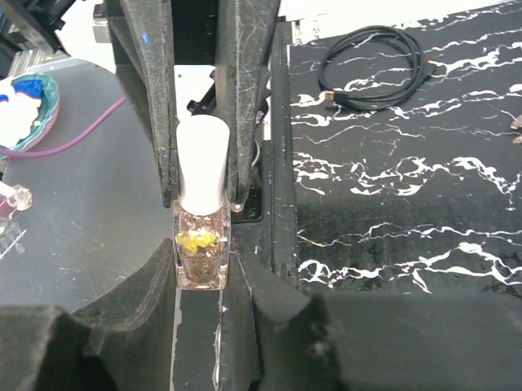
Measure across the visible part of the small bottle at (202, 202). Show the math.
Actual size ≈ 1.9 cm
Opposite edges: (173, 203), (227, 202)
Size in pixels = √((227 − 173)² + (203 − 202)²) = 54 px
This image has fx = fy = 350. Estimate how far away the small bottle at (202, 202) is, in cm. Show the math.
Depth = focal length × actual size / size in pixels = 350 × 1.9 / 54 = 12.3 cm
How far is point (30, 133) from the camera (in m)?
0.637
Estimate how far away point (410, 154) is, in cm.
44.4
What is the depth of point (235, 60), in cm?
10.8
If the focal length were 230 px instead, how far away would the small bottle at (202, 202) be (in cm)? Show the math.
Depth = focal length × actual size / size in pixels = 230 × 1.9 / 54 = 8.1 cm
